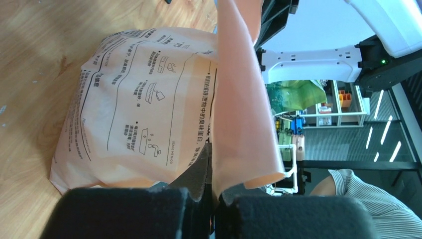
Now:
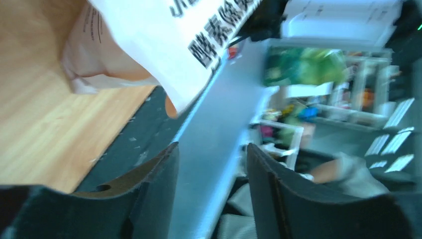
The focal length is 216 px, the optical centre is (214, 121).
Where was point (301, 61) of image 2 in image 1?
[281, 91]
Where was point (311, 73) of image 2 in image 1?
[293, 100]
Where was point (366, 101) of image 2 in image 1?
[343, 102]
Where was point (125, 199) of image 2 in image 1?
on the gripper
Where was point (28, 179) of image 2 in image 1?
out of view
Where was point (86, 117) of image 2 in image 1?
hidden
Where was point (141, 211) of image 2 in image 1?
on the gripper
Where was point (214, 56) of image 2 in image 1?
moved
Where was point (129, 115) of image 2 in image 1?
hidden
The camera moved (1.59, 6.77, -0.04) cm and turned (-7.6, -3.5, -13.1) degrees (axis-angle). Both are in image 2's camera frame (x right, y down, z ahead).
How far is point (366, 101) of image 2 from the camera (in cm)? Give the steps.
In image 1: (343, 102)
Lens distortion: small
Corrected for the turn = (343, 102) rotated by (7.6, 3.5, 13.1) degrees = (368, 105)
Parallax in y = 105 - 101 = 4 px, too small to triangulate
Estimated depth ≈ 365.1 cm
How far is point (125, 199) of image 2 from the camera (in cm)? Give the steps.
In image 1: it moves with the camera, so can't triangulate
Estimated depth ≈ 5.7 cm
